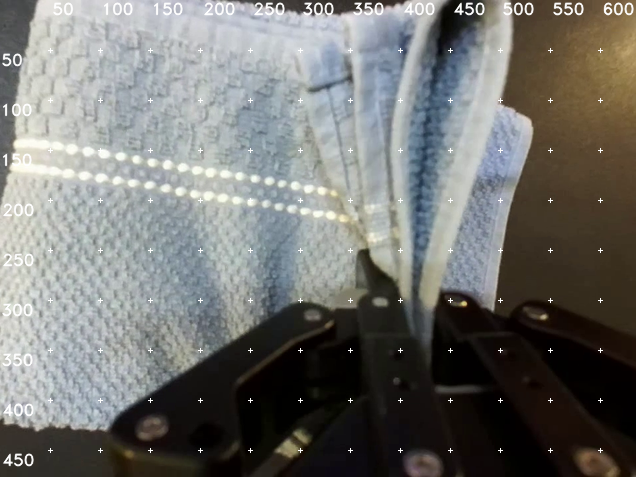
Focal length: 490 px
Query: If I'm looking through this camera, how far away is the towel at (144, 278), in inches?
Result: ~6.5 in
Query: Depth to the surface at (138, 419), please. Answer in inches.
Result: ~3.4 in
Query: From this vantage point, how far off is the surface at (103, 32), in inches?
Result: ~6.0 in
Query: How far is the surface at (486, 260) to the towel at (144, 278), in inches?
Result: ~5.3 in
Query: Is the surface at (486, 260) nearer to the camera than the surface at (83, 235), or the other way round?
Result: the surface at (83, 235)
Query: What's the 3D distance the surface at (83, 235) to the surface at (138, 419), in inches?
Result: ~3.6 in
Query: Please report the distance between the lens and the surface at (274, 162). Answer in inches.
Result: ~6.7 in
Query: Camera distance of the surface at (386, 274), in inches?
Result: ~6.0 in
